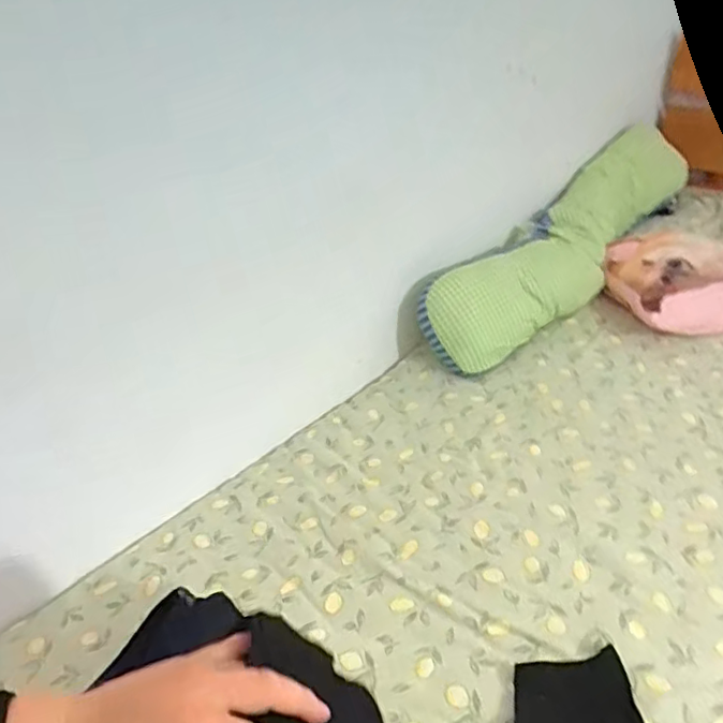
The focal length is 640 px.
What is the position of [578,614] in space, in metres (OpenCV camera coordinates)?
(0.252, 0.294, 0.748)

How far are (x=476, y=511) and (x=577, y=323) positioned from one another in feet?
1.63

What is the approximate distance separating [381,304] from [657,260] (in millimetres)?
529

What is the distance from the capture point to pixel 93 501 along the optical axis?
2.845 feet

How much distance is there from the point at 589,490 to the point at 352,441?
0.36 metres

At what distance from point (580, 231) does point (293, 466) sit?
27.91 inches

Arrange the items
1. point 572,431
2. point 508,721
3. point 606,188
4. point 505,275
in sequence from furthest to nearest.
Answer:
point 606,188 > point 505,275 > point 572,431 > point 508,721

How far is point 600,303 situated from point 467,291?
0.933 ft

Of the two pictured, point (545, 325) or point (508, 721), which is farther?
point (545, 325)

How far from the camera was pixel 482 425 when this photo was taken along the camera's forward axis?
1.02 m

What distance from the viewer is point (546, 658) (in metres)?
0.71

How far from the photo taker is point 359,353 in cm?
113.6

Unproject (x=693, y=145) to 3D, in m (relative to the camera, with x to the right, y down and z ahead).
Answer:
(0.827, -0.538, 1.603)

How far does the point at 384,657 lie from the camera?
2.421 feet

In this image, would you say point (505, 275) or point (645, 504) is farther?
point (505, 275)

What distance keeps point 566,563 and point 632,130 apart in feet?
3.31

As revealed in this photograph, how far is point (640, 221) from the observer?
4.725ft

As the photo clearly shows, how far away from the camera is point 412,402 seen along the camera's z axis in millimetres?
1098

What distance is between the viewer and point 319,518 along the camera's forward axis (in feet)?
2.97

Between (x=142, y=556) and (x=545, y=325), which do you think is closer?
(x=142, y=556)

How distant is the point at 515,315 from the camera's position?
45.79 inches

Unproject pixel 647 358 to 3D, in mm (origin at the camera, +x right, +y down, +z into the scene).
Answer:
(494, -5, 1112)

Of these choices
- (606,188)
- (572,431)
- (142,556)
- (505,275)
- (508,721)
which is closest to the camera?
(508,721)
